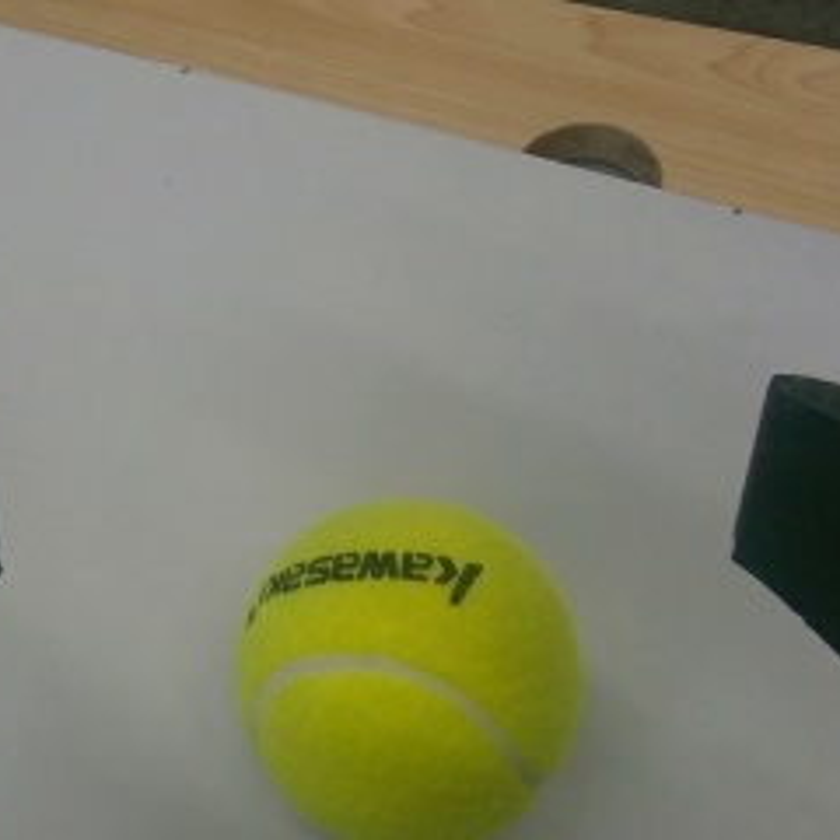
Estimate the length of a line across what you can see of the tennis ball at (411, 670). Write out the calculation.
Physical span ≈ 6.4 cm
Opposite edges: (236, 670), (582, 670)
Apparent span = 582 - 236 = 346 px
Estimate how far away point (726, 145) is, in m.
0.261
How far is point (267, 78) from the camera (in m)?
0.318
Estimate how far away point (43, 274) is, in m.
0.260
